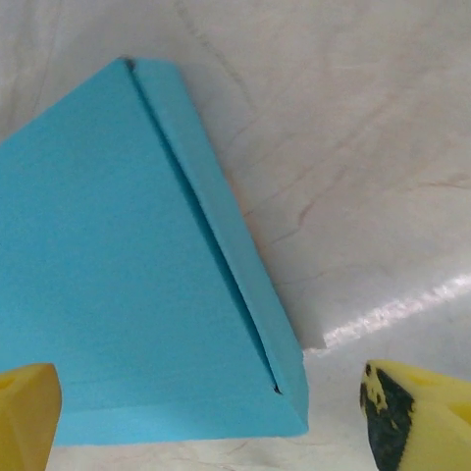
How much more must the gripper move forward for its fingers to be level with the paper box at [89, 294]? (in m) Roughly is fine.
Projected onto the approach axis, the distance from the fingertips to the paper box at [89, 294] comes to 0.07 m.
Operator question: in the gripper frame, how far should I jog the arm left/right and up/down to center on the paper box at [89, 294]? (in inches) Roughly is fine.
To line the gripper up with the paper box at [89, 294] in its own frame, it should move 2 in to the left and 1 in down.
